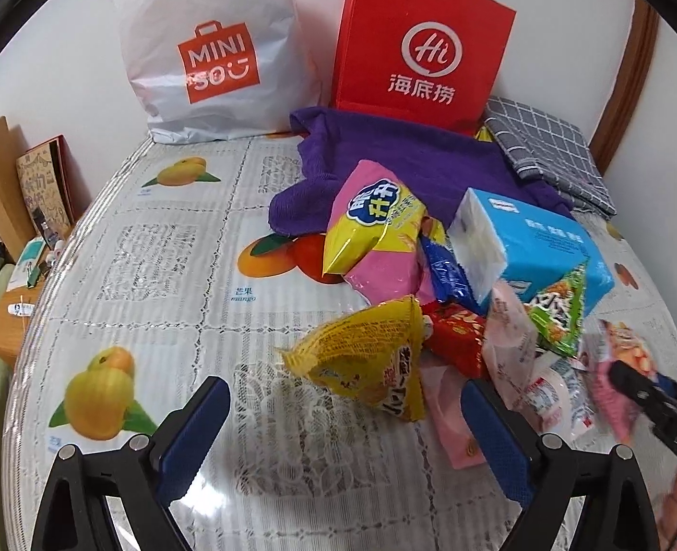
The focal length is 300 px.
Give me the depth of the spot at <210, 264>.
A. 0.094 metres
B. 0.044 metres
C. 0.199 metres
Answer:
C
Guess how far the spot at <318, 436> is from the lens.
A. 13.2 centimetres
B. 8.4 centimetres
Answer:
A
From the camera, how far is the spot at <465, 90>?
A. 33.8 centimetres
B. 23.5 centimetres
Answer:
A
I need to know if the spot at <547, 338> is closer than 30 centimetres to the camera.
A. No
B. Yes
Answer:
B
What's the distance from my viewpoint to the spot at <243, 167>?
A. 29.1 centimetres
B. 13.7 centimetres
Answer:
A
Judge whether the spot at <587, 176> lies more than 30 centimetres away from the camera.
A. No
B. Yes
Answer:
B
